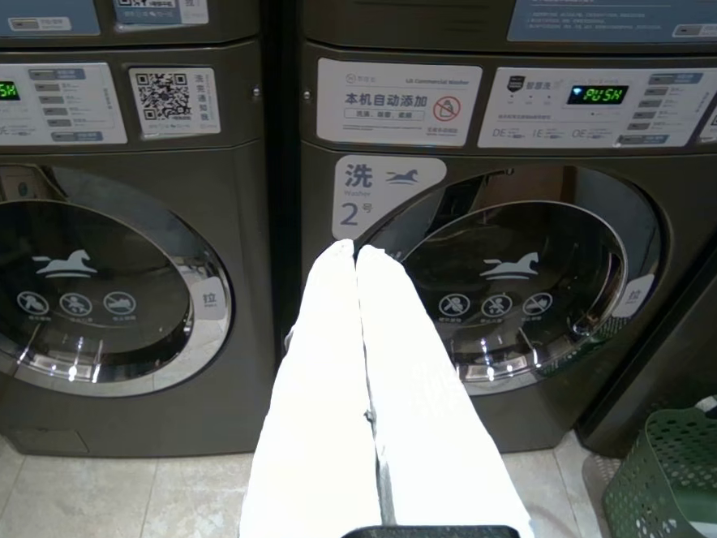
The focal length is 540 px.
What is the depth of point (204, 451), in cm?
132.0
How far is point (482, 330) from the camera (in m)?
0.996
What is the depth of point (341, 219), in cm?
79.7
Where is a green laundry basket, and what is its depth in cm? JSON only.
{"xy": [714, 497], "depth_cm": 125.7}
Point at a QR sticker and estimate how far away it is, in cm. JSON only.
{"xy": [173, 92], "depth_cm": 65.3}
